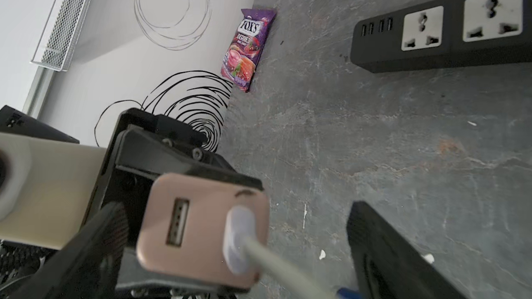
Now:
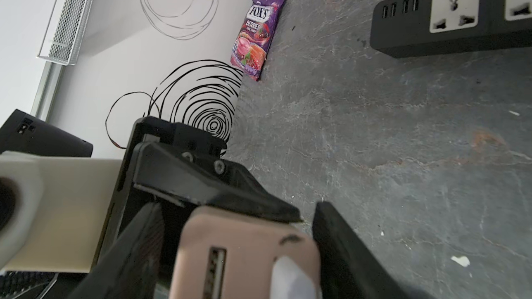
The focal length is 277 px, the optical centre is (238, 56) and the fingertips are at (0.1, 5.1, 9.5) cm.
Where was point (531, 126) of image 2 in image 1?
[486, 135]
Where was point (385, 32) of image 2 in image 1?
[364, 48]
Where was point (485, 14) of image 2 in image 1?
[447, 35]
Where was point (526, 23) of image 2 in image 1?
[479, 45]
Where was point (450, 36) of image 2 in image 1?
[419, 54]
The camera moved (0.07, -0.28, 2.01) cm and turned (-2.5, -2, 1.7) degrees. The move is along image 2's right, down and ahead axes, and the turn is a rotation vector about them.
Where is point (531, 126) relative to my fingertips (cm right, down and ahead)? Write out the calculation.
Same point in image 1: (486, 135)
Lens distortion: small
Without the rotation = (486, 135) rotated by (2.5, 2, -1.7) degrees = (503, 117)
Shift in x = 503 - 531 = -28 px
Pixels from centre = 503 - 238 = 265 px
Depth = (focal length * move right - pixels from centre * move ahead) / shift = (277 * 0.07 - 265 * 2.01) / (-28) = (19.39 - 532.65) / (-28) = -513.26 / (-28) = 18.3 cm
Right of the camera ~ 19.4 cm
Down from the camera ~ 4.4 cm
From the fingertips = (right, down, depth) - fingertips = (19.4, 4.4, 18.3) - (0.1, 5.1, 9.5) = (19.3, -0.7, 8.8) cm
If I closed now, would that point be between the fingertips? no
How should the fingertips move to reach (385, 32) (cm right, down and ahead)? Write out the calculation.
Same point in image 1: (364, 48)
Lens distortion: small
Without the rotation = (364, 48) rotated by (2.5, 2, -1.7) degrees = (376, 32)
Shift in x = 376 - 385 = -9 px, too small to triangulate
Estimated depth ~ 26.9 cm
Right of the camera = (x - centre x) * depth / focal length = (385 - 238) * 26.9 / 277 = 14.3 cm
Down from the camera = (y - centre y) * depth / focal length = (32 - 56) * 26.9 / 277 = -2.3 cm
From the fingertips = (right, down, depth) - fingertips = (14.3, -2.3, 26.9) - (0.1, 5.1, 9.5) = (14.2, -7.4, 17.4) cm
If I closed now, would that point be between the fingertips? no
